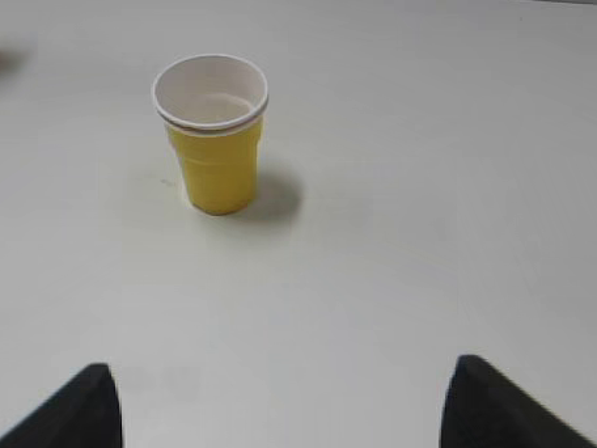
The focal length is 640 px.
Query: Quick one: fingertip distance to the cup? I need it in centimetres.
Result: From the end effector fingertips to the cup it is 33.2 centimetres.
